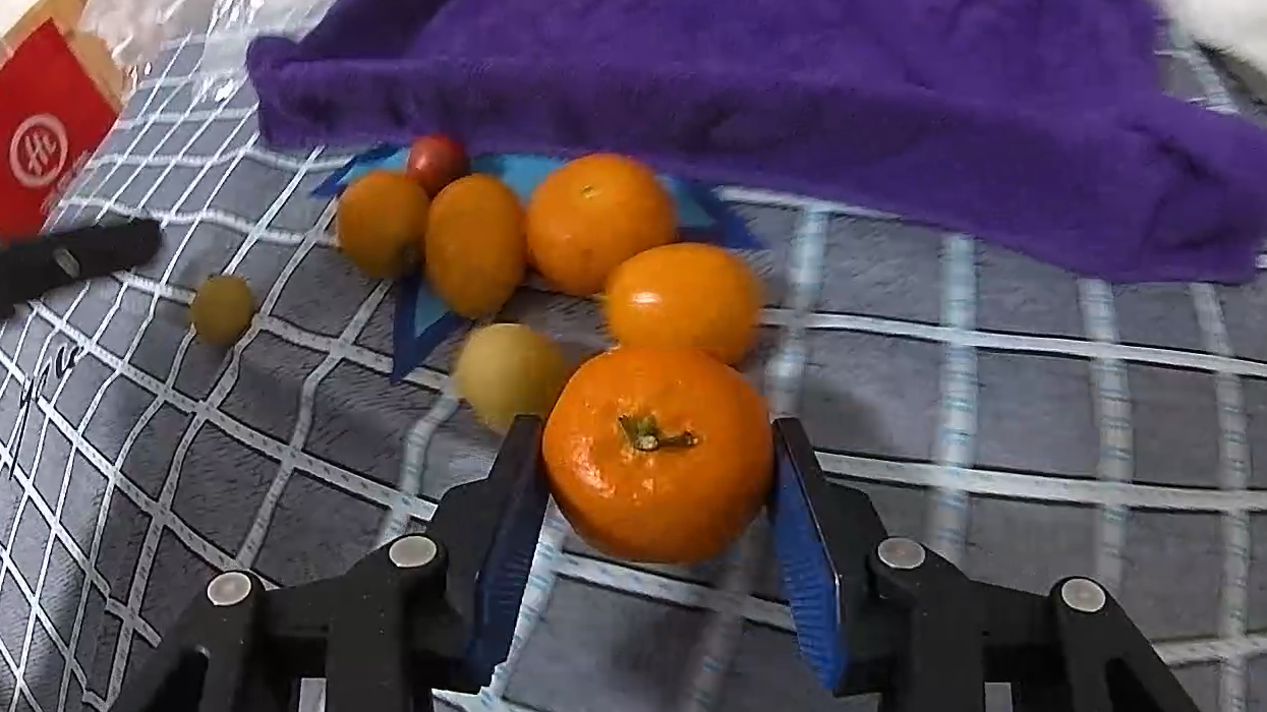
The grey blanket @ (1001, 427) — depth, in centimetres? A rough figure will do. 13
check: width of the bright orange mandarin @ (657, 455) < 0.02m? No
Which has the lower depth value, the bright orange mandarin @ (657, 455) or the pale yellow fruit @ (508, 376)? bright orange mandarin
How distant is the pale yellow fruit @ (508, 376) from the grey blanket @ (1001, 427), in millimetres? 116
